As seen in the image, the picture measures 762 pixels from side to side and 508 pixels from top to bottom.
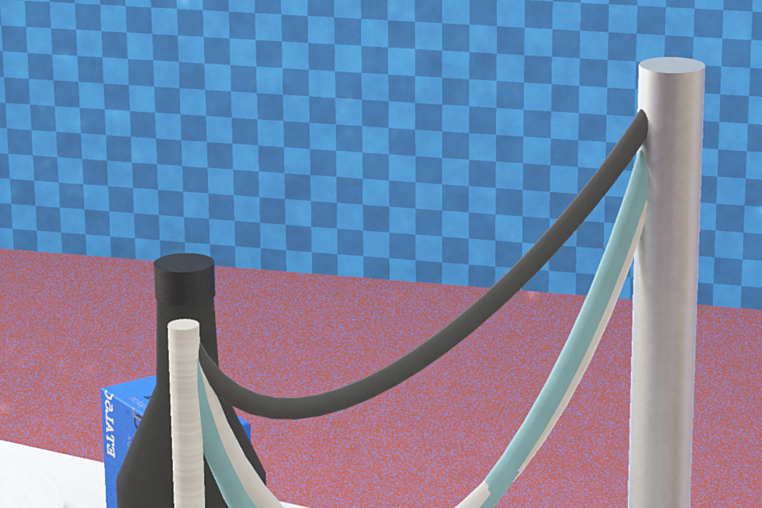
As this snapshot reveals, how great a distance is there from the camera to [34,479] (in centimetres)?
170.0

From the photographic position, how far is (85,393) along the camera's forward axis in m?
4.24

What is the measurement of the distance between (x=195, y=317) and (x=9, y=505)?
48.7 centimetres

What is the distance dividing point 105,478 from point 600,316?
444 mm

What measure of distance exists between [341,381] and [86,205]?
33.83 inches

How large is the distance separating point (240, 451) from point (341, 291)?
3.72 m

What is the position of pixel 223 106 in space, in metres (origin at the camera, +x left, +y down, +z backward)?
(0.298, -0.278, -4.767)

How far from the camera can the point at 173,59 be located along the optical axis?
4.76 m

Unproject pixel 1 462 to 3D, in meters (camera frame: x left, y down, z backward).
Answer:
(0.260, 0.143, -1.729)

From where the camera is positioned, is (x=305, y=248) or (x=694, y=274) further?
(x=305, y=248)

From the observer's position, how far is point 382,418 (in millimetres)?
4126

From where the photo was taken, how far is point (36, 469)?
1.71 m

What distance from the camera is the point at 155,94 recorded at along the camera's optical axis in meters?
4.80

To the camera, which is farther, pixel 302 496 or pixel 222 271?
pixel 222 271

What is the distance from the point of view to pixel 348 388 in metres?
1.01

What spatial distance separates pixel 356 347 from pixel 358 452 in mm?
476

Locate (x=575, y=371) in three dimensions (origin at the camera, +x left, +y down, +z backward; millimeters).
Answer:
(-81, 49, -1049)

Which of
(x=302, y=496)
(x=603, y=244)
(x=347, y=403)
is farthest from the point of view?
(x=603, y=244)

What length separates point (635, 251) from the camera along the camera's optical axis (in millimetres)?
1046

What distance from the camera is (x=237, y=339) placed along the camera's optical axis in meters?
4.49

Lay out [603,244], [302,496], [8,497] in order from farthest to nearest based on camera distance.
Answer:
[603,244]
[302,496]
[8,497]

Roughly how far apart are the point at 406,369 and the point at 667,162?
13.6 centimetres
